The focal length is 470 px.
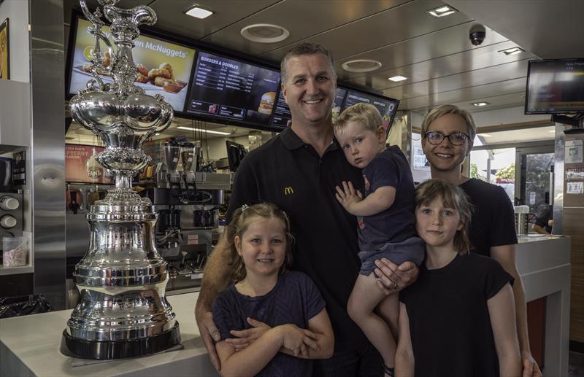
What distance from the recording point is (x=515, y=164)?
8.56 m

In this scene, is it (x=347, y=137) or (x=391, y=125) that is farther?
(x=391, y=125)

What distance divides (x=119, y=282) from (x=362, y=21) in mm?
3433

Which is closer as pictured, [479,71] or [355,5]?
[355,5]

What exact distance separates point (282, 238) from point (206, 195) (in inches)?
119

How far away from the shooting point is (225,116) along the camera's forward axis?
190 inches

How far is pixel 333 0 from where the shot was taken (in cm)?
362

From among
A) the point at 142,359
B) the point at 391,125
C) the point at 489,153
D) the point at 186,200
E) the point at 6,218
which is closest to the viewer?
the point at 142,359

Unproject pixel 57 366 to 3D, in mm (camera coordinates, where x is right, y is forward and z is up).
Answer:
(-620, 1238, -471)

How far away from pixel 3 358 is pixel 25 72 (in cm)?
260

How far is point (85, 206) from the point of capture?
4180 millimetres

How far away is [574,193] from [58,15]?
5280 mm

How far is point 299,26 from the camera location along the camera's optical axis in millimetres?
4219

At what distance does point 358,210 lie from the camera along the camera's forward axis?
5.35ft

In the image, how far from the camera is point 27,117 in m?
3.33

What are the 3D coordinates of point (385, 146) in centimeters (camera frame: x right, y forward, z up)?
(39, 194, 18)

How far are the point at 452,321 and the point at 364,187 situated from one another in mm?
562

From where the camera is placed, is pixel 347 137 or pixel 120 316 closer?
pixel 120 316

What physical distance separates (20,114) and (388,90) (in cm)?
476

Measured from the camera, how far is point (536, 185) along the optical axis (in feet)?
27.1

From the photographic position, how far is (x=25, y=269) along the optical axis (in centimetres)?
326

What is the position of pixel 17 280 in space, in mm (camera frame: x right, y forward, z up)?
(-1916, 3275, -643)

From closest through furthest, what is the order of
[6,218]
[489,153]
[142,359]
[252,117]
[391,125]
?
1. [142,359]
2. [6,218]
3. [252,117]
4. [391,125]
5. [489,153]
